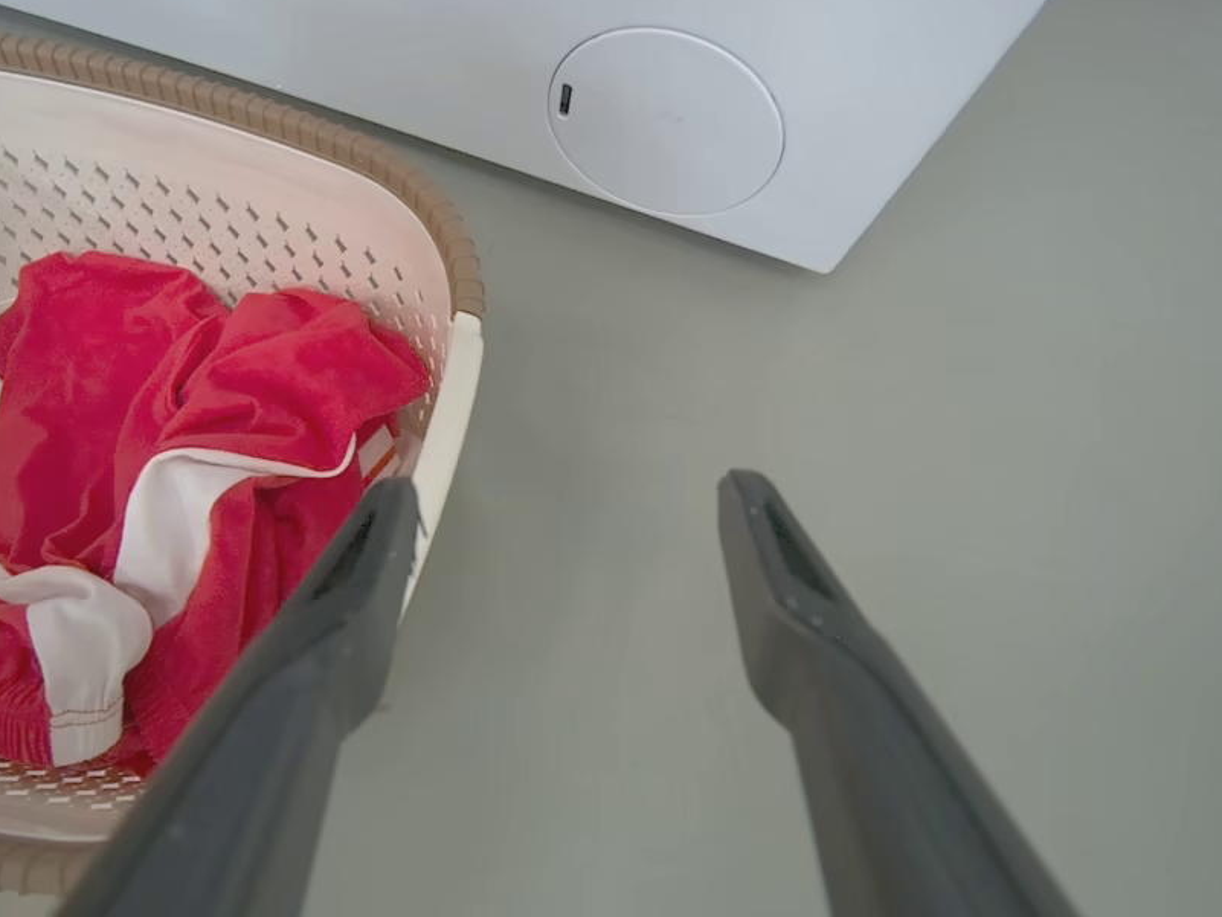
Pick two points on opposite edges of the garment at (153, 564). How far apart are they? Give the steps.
True span ≈ 18.9 cm
Endpoints: (119, 762), (203, 286)
Span in pixels = √((203 − 119)² + (762 − 286)²) = 483 px
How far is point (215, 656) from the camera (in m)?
0.242
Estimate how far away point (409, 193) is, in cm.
25.2
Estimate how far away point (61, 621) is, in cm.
23.2
